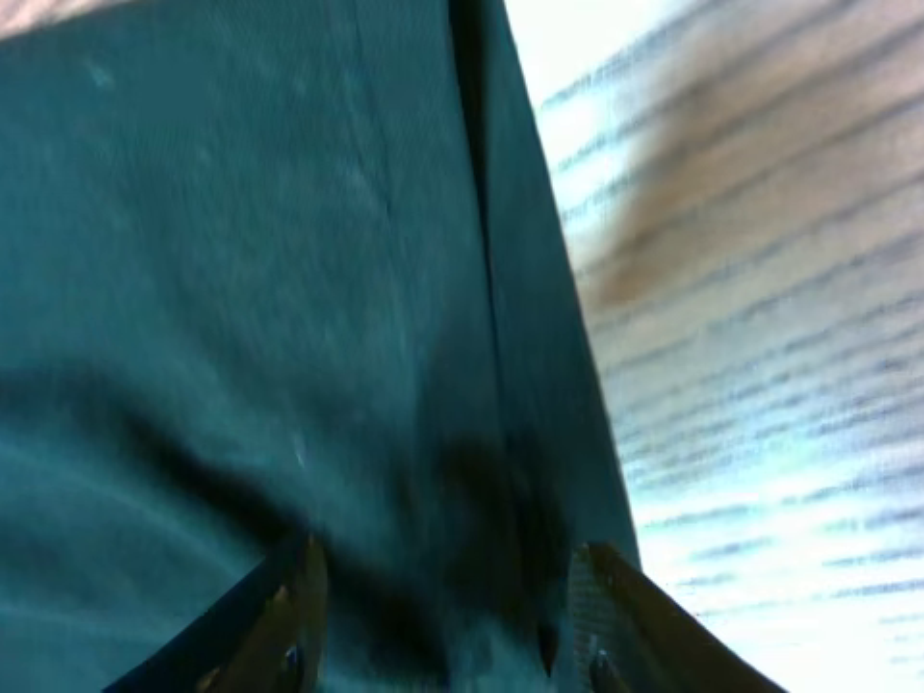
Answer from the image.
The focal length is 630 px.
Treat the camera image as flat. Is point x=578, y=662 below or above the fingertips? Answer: Below
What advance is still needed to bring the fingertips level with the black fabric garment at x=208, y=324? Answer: Around 5.9 centimetres
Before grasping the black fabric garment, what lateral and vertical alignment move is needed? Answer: 5.4 centimetres left, then 1.6 centimetres up
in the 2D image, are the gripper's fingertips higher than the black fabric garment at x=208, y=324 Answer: No
